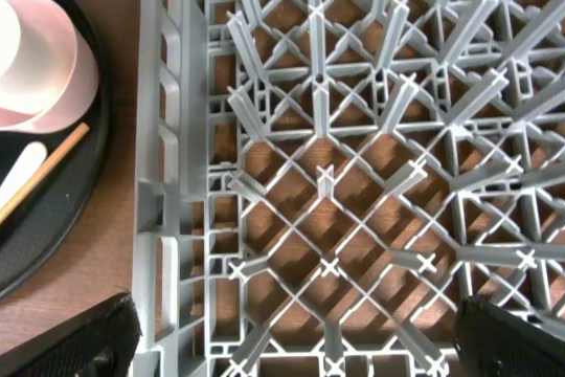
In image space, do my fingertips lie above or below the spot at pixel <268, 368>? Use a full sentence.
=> The fingertips appear above the spot at pixel <268, 368> in the shot.
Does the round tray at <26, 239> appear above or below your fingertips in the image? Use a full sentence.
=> In the image, the round tray at <26, 239> is above the fingertips.
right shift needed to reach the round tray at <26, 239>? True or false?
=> false
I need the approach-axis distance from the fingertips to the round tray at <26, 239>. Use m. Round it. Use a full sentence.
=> To be level with the round tray at <26, 239>, the gripper must still advance 0.18 m.
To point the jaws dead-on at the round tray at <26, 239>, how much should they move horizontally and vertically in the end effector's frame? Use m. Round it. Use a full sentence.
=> To center the round tray at <26, 239> on the tool axis, the gripper moves 0.24 m to the left and 0.10 m down.
